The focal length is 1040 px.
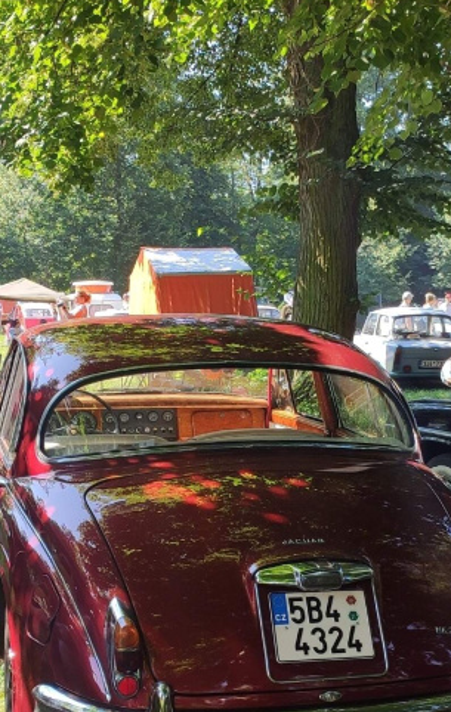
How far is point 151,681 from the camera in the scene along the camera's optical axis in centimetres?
312

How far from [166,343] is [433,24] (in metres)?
3.44

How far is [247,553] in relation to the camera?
3.42 m

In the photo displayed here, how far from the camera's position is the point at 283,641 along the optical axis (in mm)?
3235

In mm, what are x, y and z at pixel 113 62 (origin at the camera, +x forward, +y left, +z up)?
(8966, 979, 2555)

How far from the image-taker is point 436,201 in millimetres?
15134

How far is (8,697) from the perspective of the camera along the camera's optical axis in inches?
149

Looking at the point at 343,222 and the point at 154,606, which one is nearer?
the point at 154,606

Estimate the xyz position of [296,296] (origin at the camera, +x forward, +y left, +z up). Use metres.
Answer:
(11.63, -0.79, 0.67)

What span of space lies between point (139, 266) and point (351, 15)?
21726 millimetres

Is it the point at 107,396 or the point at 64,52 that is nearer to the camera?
the point at 107,396

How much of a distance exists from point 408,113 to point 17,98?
184 inches

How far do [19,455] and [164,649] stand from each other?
4.06 feet

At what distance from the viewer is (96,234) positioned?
185 feet

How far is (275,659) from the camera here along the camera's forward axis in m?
3.21

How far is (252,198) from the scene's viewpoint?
202ft

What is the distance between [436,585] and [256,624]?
67 cm

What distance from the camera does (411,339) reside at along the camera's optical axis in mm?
19712

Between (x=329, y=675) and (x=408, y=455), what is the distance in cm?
136

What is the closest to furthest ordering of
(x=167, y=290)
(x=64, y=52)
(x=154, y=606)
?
(x=154, y=606)
(x=64, y=52)
(x=167, y=290)

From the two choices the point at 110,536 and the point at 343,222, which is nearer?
the point at 110,536

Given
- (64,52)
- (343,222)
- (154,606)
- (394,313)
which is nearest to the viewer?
(154,606)

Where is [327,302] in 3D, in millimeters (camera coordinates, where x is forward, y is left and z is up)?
(11282, -1107, 587)
